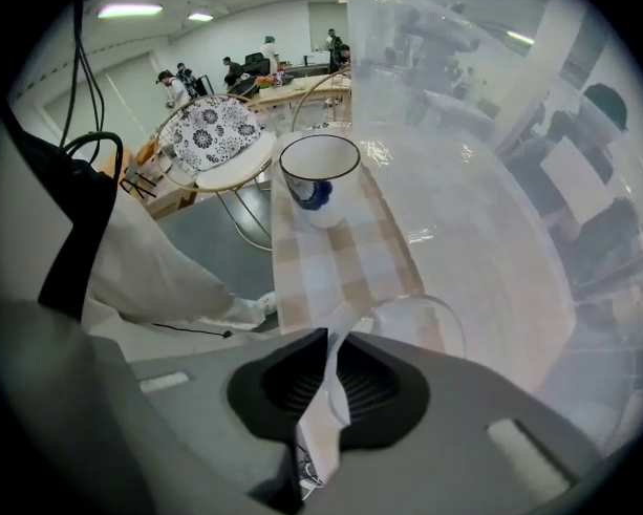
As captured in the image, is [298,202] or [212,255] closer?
[298,202]

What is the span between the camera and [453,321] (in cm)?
14.7

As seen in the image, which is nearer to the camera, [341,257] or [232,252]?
[341,257]

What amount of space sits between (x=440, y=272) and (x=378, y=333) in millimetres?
115

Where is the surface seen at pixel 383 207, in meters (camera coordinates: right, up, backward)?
(0.090, 0.074, -0.216)

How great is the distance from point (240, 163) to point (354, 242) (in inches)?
26.07

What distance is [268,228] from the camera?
101.5 centimetres

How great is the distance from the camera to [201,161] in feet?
1.769

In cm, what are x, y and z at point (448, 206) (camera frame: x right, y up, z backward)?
(21.0, 8.5, -21.0)

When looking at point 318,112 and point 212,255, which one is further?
point 318,112

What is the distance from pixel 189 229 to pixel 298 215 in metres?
1.388

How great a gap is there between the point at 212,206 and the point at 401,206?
4.709ft

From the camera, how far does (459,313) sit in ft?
0.503

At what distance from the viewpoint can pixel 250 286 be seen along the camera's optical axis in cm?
90.1

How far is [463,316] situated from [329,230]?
0.685ft

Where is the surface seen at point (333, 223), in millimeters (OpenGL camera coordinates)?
(15, 43, -200)

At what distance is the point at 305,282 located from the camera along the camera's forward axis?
18.4cm

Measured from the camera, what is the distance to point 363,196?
225mm

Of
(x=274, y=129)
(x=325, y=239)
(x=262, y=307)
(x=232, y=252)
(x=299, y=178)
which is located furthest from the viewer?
(x=274, y=129)

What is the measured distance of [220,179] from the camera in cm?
54.1

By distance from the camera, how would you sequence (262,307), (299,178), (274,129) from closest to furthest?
(299,178) → (262,307) → (274,129)

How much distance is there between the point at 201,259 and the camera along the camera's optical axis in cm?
99.3

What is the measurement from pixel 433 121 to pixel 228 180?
710mm
